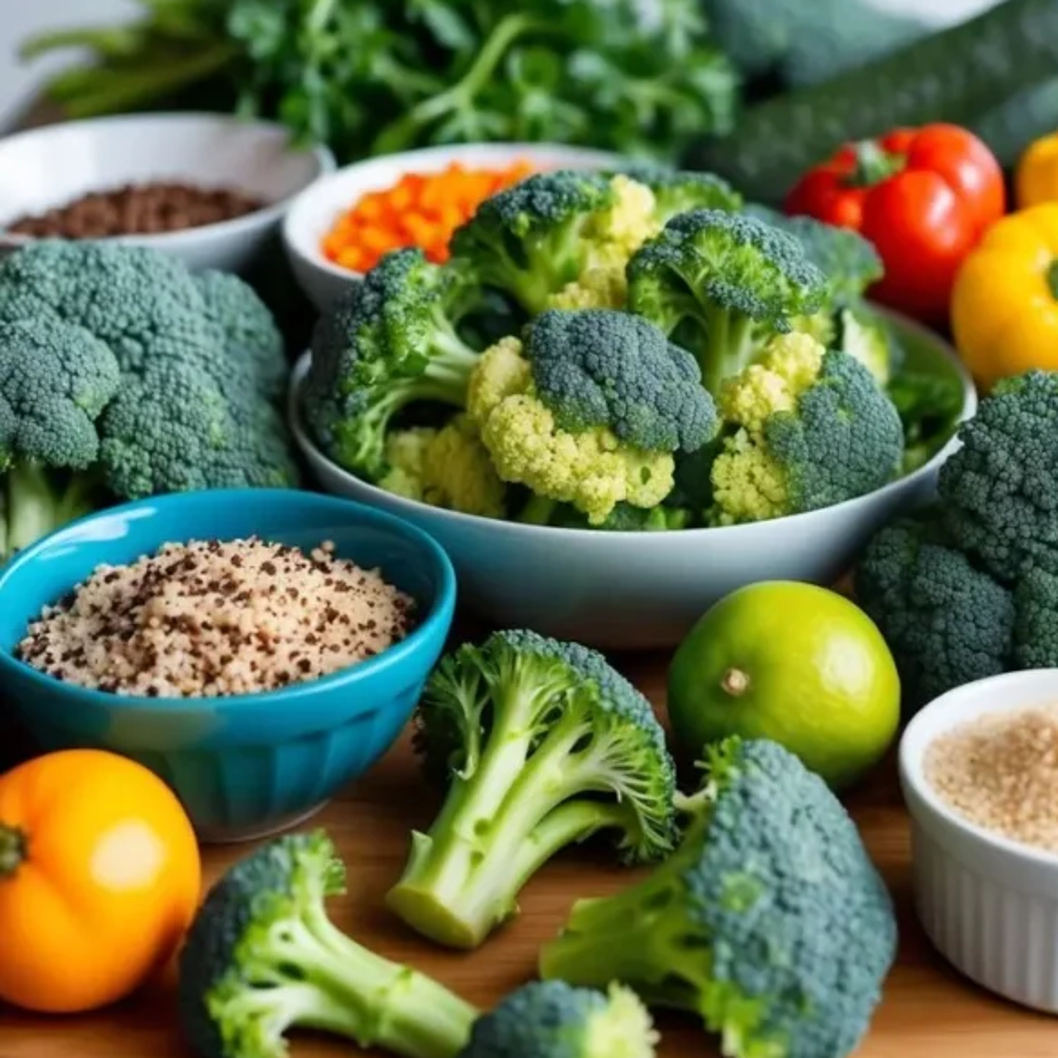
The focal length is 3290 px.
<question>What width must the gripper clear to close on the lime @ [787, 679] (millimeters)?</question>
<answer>45 mm</answer>
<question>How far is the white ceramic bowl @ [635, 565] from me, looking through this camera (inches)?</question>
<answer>37.7 in</answer>
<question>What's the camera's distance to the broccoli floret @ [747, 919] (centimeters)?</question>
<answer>81.0 cm</answer>
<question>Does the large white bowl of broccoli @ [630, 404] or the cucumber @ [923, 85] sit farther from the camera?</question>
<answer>the cucumber</answer>
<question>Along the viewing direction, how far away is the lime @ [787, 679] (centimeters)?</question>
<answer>90.0 cm</answer>
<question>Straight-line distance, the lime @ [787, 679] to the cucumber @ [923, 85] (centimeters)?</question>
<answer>49.8 cm</answer>
